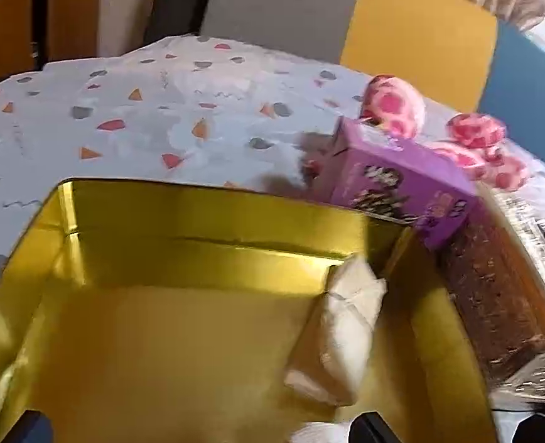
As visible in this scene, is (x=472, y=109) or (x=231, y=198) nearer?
(x=231, y=198)

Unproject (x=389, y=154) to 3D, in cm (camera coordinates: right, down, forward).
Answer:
(8.7, -5.2, 27.5)

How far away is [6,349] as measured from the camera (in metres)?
0.168

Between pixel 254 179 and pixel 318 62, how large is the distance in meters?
0.526

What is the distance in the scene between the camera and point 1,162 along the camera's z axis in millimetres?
335

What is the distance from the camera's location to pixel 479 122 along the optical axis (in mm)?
377

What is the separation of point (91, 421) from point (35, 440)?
106mm

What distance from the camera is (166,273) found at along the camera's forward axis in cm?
26.3

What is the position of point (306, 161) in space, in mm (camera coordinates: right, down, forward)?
(40, -68, 437)

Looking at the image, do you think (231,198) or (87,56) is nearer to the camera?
(231,198)

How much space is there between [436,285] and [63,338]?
0.827 feet

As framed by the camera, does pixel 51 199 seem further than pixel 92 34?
No

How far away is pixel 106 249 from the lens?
0.874 feet

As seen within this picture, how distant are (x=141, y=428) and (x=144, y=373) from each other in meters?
0.035

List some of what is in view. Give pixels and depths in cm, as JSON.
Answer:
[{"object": "folded cream cloth", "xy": [336, 331], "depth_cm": 21.3}, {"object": "open gold tin", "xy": [191, 230], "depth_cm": 28.7}]

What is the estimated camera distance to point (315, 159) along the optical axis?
448 mm

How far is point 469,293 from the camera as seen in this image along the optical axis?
27.7 cm

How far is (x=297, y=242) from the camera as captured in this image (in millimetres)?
303
